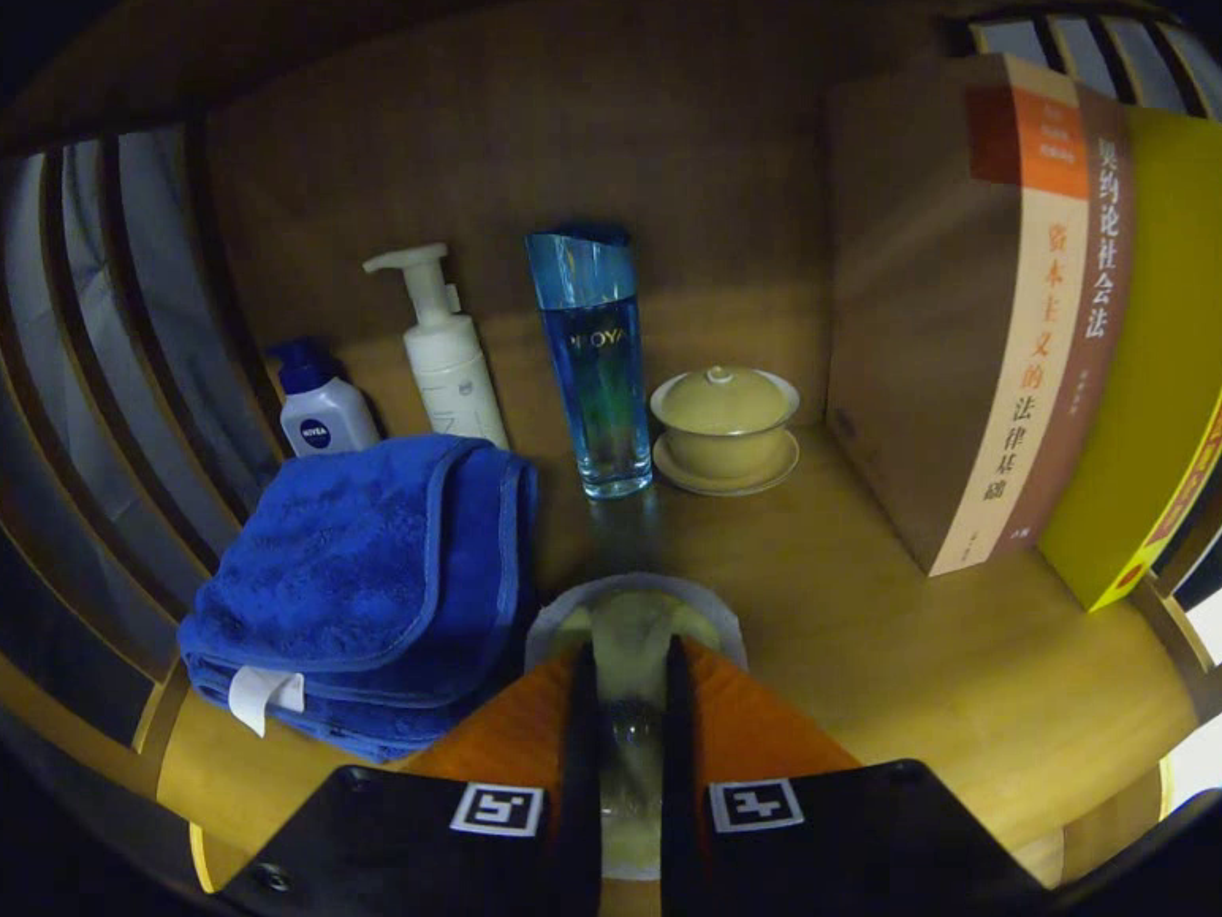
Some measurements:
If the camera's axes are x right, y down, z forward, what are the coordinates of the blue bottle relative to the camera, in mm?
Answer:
[-23, -109, 245]
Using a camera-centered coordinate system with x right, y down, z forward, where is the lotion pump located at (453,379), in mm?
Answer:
[-107, -47, 308]
